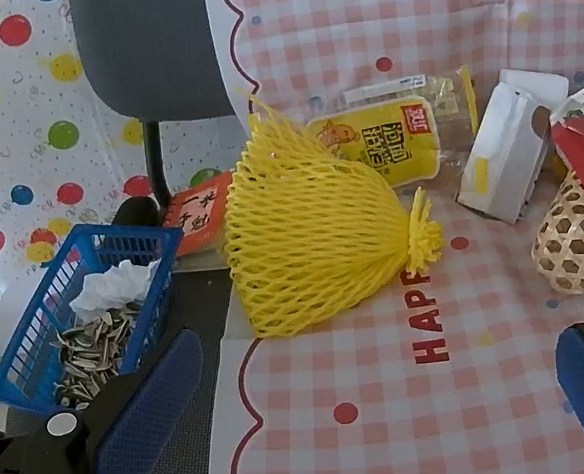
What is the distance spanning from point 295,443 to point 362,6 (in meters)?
0.355

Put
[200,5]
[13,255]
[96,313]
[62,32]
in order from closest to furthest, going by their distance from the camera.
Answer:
[96,313] → [200,5] → [62,32] → [13,255]

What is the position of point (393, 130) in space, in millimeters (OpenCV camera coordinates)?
(94, -101, 406)

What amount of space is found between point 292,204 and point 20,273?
61.1 cm

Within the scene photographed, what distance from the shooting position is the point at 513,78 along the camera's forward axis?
1.250 feet

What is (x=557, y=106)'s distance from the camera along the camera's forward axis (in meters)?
0.372

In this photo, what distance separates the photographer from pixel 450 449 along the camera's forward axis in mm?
231

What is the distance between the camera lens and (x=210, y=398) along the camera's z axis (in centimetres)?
29.5

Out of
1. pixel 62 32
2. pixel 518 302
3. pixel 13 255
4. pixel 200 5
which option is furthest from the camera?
pixel 13 255

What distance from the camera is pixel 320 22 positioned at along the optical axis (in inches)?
14.76

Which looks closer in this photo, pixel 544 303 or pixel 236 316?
pixel 544 303

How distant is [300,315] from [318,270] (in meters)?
0.038

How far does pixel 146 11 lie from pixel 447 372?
0.411 meters

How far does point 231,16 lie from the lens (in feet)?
1.252

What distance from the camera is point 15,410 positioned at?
264 millimetres

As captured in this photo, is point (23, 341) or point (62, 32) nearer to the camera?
point (23, 341)

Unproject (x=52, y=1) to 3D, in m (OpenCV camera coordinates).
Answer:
(-0.314, -0.278, 0.444)

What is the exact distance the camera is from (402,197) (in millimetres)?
418

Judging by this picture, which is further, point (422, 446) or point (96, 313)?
point (96, 313)

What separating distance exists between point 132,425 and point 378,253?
267 millimetres

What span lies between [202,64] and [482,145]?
28.3cm

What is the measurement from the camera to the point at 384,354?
0.292 meters

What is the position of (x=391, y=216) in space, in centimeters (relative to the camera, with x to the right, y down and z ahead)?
(7.5, -1.5, 33.2)
